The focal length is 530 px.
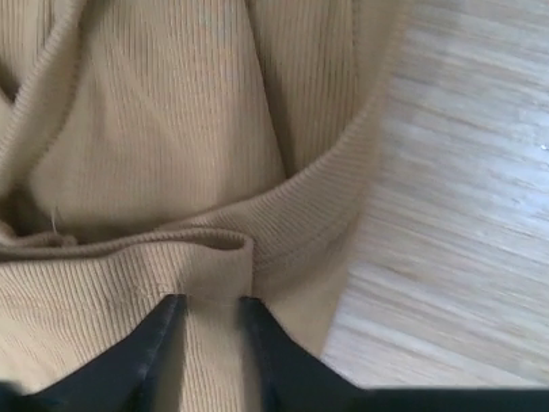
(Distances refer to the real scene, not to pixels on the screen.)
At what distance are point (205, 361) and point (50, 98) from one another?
0.284ft

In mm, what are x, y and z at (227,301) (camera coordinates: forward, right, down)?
(144, -13, 26)

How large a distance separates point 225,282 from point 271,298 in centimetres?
1.6

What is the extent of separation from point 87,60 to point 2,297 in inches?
2.88

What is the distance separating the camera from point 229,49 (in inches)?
5.08

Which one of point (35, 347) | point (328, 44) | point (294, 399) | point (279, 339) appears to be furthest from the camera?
point (35, 347)

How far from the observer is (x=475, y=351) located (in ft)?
0.515

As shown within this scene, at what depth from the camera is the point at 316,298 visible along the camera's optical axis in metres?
0.155

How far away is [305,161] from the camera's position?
0.143 metres

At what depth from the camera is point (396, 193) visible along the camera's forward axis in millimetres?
145

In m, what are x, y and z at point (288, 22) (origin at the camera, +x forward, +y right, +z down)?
(0.133, 0.003, -0.044)

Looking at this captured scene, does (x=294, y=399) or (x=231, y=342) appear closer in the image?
(x=294, y=399)

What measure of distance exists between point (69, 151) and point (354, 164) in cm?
8.0

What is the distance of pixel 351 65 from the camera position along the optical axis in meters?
0.133

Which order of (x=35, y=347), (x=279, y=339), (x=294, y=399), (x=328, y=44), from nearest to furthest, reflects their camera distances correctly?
1. (x=294, y=399)
2. (x=279, y=339)
3. (x=328, y=44)
4. (x=35, y=347)

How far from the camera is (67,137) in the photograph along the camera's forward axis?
14.8cm

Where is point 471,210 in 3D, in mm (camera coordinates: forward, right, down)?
(143, 50, 2)

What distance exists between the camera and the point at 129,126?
143 mm

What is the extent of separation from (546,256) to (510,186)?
0.071ft

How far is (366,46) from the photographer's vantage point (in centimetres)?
12.9

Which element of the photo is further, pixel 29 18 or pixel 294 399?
pixel 29 18

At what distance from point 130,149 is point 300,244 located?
0.176ft

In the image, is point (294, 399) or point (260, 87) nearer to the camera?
point (294, 399)
